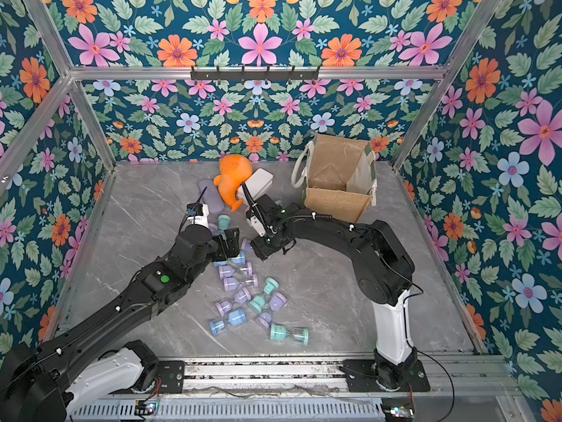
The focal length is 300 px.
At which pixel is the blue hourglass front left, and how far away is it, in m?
(215, 326), 0.800 m
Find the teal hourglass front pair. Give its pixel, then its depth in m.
(277, 332), 0.789 m
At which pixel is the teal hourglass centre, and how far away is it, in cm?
(271, 284), 88.3 cm
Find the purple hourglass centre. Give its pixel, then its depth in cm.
(224, 307), 83.4 cm
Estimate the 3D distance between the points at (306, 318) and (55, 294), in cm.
75.9
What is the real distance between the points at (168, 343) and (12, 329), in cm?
39.0
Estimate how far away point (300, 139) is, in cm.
118.2
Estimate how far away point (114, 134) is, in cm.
115.5
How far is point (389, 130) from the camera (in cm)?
115.0
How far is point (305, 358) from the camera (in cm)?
79.3
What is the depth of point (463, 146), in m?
0.914
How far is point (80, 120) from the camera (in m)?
1.056
